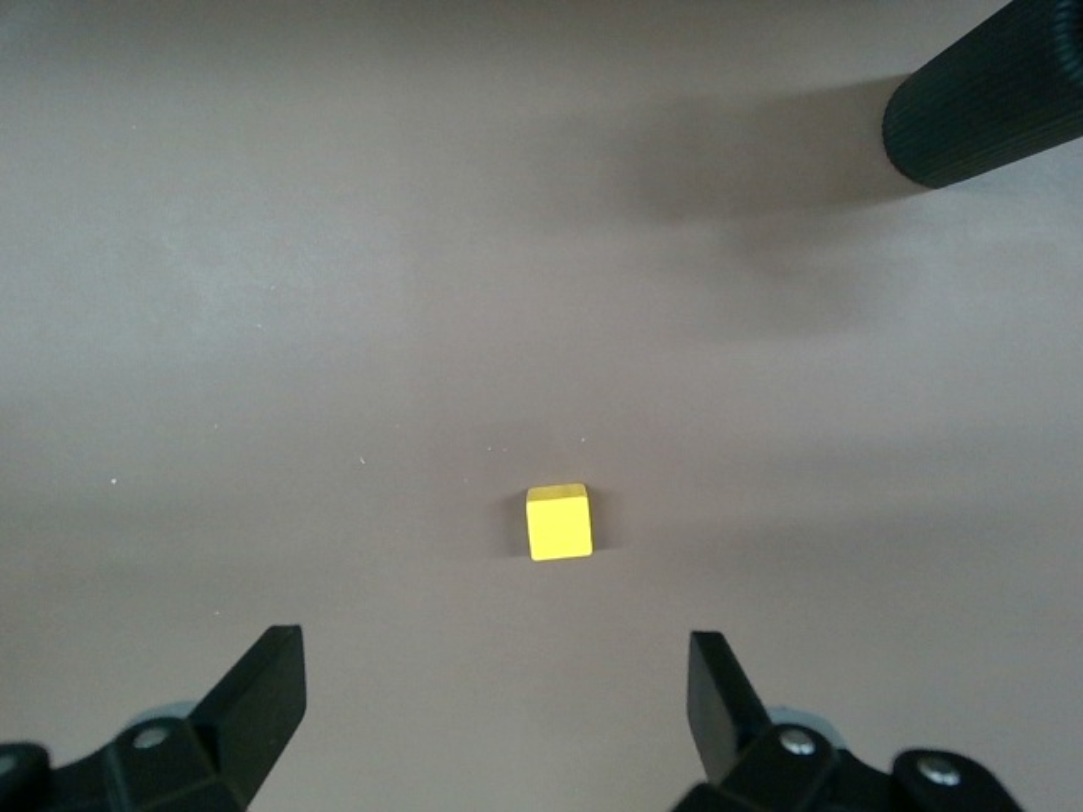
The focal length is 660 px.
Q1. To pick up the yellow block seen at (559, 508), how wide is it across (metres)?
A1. about 0.048 m

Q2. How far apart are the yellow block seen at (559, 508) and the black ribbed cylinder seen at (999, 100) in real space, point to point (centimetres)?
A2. about 39.8 cm

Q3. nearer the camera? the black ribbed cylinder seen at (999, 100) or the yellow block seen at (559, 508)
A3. the black ribbed cylinder

